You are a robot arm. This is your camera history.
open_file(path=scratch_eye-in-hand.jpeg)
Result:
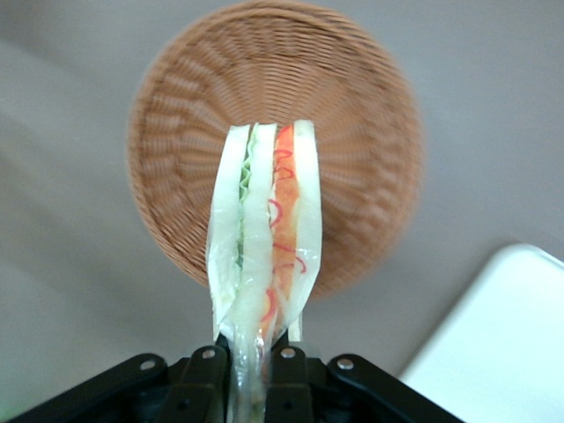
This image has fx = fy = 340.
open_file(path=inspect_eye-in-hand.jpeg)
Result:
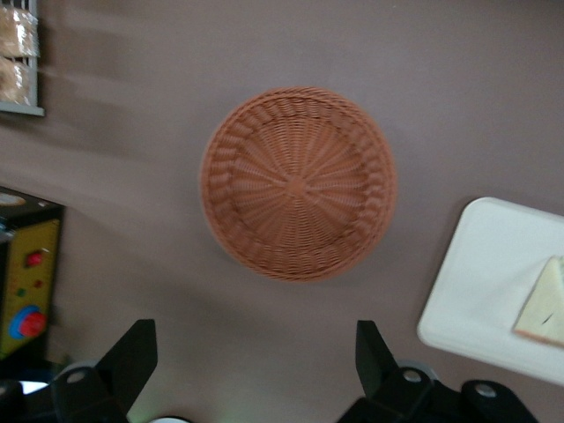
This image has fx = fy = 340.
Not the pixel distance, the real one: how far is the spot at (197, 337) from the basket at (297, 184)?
13.7 in
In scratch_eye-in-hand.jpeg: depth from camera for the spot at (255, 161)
6.7 in
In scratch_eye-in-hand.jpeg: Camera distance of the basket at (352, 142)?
14.1 in
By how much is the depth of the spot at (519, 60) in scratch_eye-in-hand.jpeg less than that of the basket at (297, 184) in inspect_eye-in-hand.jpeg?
8.6 in
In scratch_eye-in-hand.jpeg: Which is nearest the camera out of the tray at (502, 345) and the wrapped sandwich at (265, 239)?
The wrapped sandwich
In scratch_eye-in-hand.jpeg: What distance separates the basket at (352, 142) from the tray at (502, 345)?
11.4 in
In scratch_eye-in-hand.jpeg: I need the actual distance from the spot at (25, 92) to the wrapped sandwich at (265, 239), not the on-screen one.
16.9 in
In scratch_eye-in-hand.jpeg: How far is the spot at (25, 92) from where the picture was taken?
16.1 in
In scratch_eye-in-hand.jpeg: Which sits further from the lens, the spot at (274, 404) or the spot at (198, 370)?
The spot at (198, 370)
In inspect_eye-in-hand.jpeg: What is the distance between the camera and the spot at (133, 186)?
23.4 in
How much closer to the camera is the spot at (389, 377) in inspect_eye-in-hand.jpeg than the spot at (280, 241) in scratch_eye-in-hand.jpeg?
1.7 in
